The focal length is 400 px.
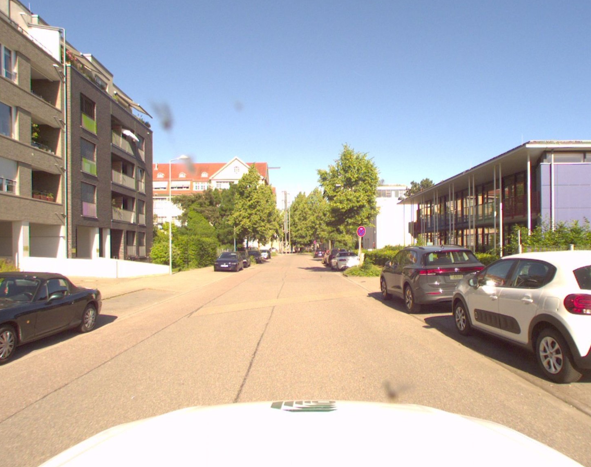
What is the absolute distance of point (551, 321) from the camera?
14.9 ft

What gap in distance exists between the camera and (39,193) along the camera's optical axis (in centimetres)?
2429

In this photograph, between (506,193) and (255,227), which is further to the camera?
(255,227)

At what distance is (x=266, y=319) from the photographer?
8776mm

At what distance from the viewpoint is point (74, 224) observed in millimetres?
25369

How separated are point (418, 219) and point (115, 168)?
111 feet

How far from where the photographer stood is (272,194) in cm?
4128

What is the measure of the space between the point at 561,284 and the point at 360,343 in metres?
3.01

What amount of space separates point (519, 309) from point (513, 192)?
27.7 metres

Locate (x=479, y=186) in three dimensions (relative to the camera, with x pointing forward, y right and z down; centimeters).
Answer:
(3474, 1613, -396)

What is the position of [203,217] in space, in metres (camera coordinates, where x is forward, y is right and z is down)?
(53.27, -12.31, -2.06)

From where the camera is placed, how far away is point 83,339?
23.9 ft

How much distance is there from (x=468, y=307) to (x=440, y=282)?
2324 mm

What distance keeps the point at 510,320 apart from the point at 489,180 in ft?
98.3

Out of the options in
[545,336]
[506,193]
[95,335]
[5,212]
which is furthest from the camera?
[506,193]

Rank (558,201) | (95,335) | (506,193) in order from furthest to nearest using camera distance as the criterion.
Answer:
(506,193), (558,201), (95,335)

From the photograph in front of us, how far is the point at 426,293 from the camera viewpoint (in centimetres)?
897

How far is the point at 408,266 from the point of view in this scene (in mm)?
9878

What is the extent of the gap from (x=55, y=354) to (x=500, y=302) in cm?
674

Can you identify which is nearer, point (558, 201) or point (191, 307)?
point (191, 307)

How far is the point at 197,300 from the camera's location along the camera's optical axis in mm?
12648

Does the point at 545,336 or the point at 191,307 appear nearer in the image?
the point at 545,336

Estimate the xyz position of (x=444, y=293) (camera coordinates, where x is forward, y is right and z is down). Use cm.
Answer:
(887, 338, 134)
